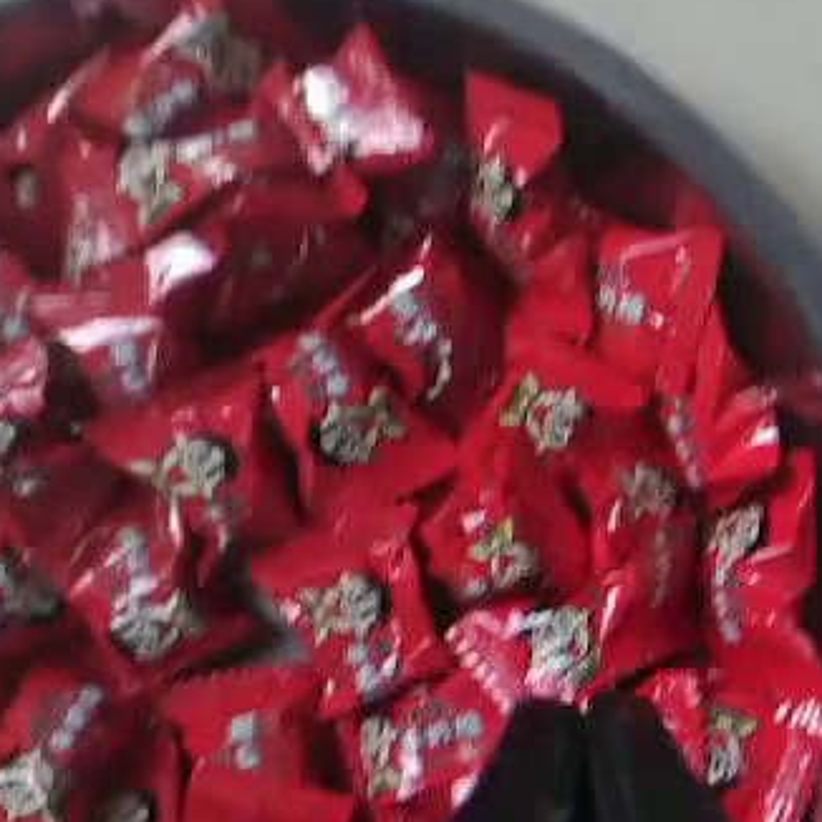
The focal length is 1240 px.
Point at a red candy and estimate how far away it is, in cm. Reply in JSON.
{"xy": [346, 583], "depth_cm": 21.7}
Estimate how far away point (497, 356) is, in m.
0.223
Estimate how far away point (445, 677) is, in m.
0.219
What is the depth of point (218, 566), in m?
0.219
